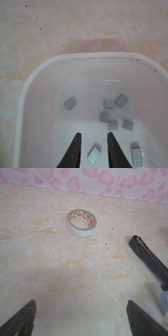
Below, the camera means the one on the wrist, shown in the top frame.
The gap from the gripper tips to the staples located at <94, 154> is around 7 centimetres.
